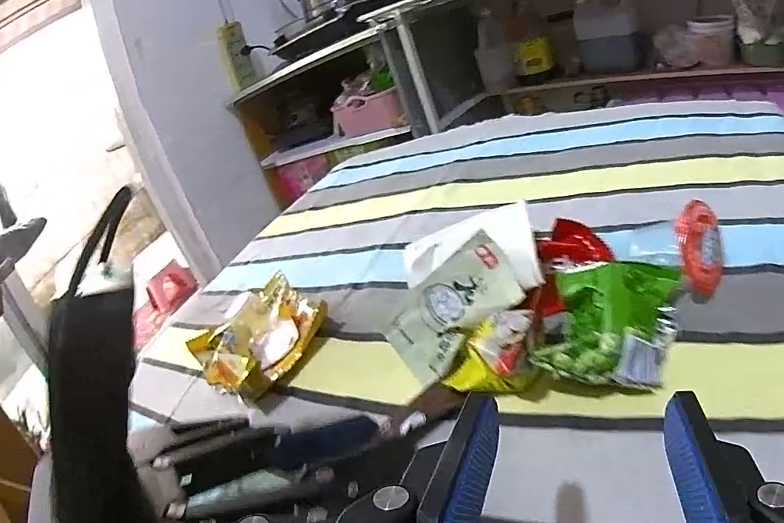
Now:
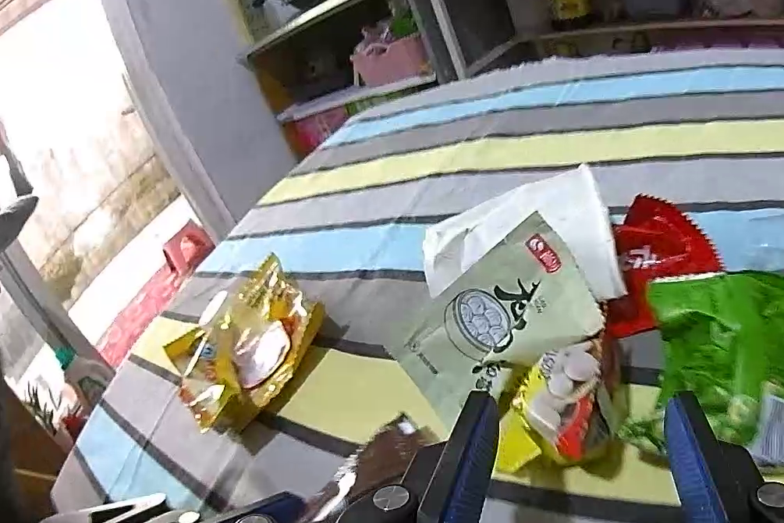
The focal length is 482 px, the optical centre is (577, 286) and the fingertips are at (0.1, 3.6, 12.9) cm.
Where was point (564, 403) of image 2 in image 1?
[504, 343]
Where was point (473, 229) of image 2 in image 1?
[440, 244]
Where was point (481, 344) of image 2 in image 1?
[443, 321]
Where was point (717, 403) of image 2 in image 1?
[593, 340]
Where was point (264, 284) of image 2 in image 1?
[272, 295]
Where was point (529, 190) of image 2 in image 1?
[480, 217]
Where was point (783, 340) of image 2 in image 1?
[650, 307]
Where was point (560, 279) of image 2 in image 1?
[497, 272]
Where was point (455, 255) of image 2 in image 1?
[426, 262]
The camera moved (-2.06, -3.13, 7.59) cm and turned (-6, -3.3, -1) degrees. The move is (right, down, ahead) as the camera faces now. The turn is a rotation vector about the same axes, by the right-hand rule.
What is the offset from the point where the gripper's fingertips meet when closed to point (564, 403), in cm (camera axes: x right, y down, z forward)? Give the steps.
In image 1: (504, 343)
Lens distortion: small
Corrected for the turn = (504, 343) rotated by (6, 3.3, 1) degrees = (532, 291)
Shift in y = 291 − 403 = -112 px
Pixels from centre = 291 − 286 = 5 px
Depth = (focal length × move down − pixels from centre × move ahead) / shift = (482 × (-3.13) − 5 × 7.59) / (-112) = (-1508.66 − 37.95) / (-112) = -1546.61 / (-112) = 13.8 cm
Right of the camera = (x − centre x) × depth / focal length = (564 − 577) × 13.8 / 482 = -0.4 cm
Down from the camera = (y − centre y) × depth / focal length = (403 − 286) × 13.8 / 482 = 3.3 cm
Offset = (right, down, depth) − fingertips = (-0.4, 3.3, 13.8) − (0.1, 3.6, 12.9) = (-0.5, -0.3, 0.9) cm
Would the fingertips close on that exact spot? maybe
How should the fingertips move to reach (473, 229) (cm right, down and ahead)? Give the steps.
In image 1: (440, 244)
Lens distortion: small
Corrected for the turn = (440, 244) rotated by (6, 3.3, 1) degrees = (469, 191)
Shift in y = 191 − 229 = -38 px
Pixels from centre = 191 − 286 = -95 px
Depth = (focal length × move down − pixels from centre × move ahead) / shift = (482 × (-3.13) − (-95) × 7.59) / (-38) = (-1508.66 − (-721.05)) / (-38) = -787.61 / (-38) = 20.7 cm
Right of the camera = (x − centre x) × depth / focal length = (473 − 577) × 20.7 / 482 = -4.5 cm
Down from the camera = (y − centre y) × depth / focal length = (229 − 286) × 20.7 / 482 = -2.4 cm
Offset = (right, down, depth) − fingertips = (-4.5, -2.4, 20.7) − (0.1, 3.6, 12.9) = (-4.6, -6.0, 7.8) cm
Would the fingertips close on that exact spot? no
